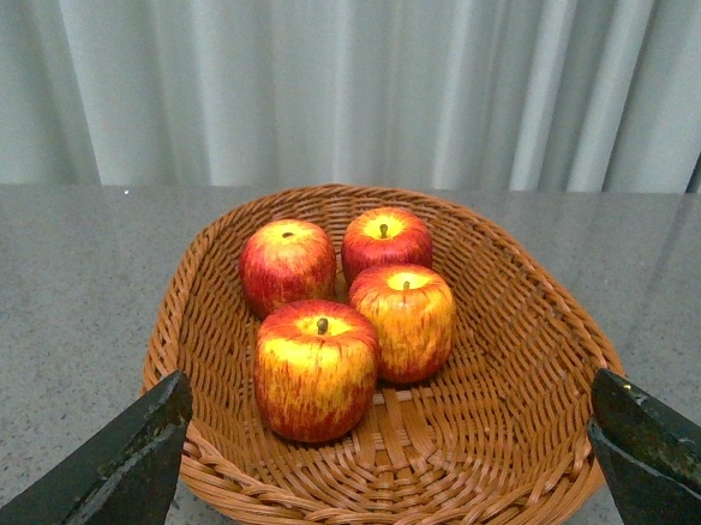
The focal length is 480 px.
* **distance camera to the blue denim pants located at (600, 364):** not in this picture
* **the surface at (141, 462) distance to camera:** 7.6 cm
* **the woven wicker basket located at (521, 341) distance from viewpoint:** 29.9 cm
